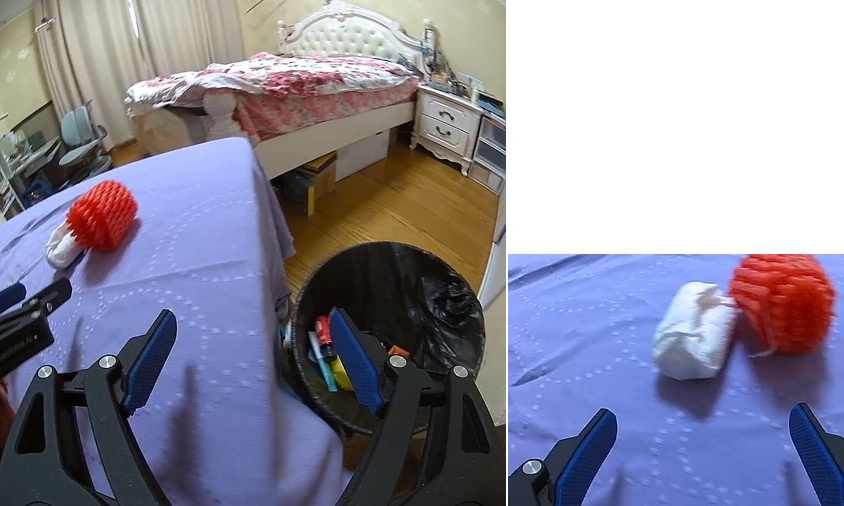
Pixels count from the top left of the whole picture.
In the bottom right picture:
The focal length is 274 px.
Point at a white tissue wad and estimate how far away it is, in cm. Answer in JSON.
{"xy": [693, 331], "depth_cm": 13.8}
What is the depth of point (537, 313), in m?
0.21
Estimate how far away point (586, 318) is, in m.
0.20
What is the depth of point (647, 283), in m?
0.23
